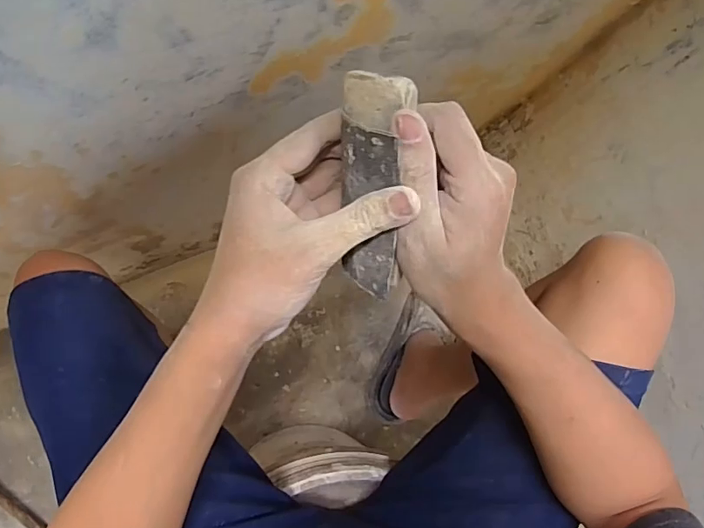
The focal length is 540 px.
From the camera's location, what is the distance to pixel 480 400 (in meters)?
0.48

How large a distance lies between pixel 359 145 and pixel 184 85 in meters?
0.12

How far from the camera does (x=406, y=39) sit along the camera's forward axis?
0.36 metres

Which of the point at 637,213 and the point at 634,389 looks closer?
the point at 634,389

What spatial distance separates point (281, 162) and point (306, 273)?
6.5 cm

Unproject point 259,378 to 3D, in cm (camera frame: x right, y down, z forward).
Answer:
(-15.2, 19.4, 88.0)

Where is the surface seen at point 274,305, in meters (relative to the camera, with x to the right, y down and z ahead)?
(-0.041, 0.022, 0.281)

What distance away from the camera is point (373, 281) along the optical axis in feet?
1.08

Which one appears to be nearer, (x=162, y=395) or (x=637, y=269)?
(x=162, y=395)

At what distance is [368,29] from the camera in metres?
0.33

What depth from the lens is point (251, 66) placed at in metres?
0.31

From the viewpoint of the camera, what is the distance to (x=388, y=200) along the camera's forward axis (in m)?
0.28

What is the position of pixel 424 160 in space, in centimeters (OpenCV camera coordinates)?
(3.7, -5.2, 26.6)

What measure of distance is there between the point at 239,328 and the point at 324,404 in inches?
26.29

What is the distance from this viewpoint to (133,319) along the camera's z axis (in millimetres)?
389

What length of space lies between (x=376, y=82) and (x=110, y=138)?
0.18 m

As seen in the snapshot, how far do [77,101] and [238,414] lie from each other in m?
0.70

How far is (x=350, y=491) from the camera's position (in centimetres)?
54.6

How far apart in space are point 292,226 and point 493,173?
0.11 meters

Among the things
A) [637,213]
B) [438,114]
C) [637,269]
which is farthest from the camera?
[637,213]

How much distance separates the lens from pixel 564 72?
0.61 m

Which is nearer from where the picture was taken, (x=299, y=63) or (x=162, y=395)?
(x=162, y=395)

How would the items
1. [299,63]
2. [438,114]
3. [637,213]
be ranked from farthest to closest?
[637,213]
[299,63]
[438,114]
